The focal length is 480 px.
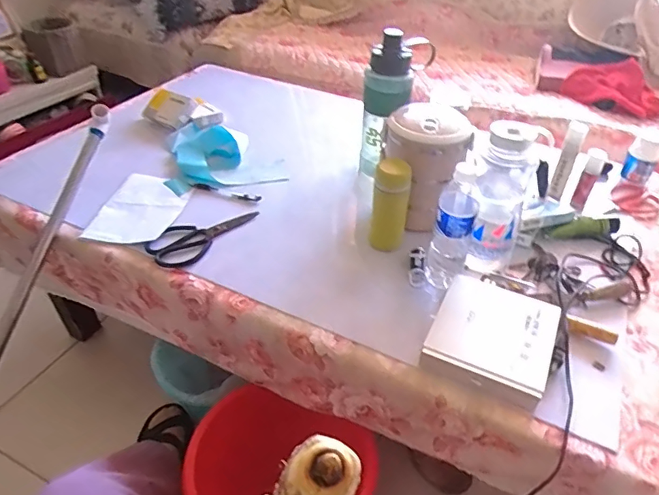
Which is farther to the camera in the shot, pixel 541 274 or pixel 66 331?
pixel 66 331

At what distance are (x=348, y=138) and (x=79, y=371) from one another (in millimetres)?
1124

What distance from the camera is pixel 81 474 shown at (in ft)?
1.969

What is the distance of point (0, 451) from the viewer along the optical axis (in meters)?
1.143

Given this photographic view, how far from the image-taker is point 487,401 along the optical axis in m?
0.626

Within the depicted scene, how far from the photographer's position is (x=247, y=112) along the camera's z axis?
1.382 meters

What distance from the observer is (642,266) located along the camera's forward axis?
0.821 meters

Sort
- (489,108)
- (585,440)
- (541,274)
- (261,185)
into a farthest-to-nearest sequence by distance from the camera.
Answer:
(489,108) → (261,185) → (541,274) → (585,440)

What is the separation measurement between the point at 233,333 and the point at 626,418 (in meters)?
0.574

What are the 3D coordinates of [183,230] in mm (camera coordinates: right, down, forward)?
(-262, -30, 890)

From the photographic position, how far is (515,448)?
2.081ft

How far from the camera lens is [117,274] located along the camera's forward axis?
0.865 m

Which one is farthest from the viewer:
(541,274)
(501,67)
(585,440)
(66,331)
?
(501,67)

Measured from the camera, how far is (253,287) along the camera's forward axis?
3.052 ft

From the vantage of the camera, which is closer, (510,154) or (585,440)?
(585,440)

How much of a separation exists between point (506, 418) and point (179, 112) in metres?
1.044

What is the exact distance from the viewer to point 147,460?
815mm

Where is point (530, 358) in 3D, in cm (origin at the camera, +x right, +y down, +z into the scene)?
(27.0, 15.0, 63.6)

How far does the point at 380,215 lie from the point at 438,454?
38.4 centimetres

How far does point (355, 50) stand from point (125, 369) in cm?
138.5

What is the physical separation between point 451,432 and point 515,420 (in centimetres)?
9.3

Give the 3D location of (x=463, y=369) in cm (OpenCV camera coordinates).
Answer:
(17.9, 16.3, 63.6)

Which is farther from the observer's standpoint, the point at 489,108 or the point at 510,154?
the point at 489,108
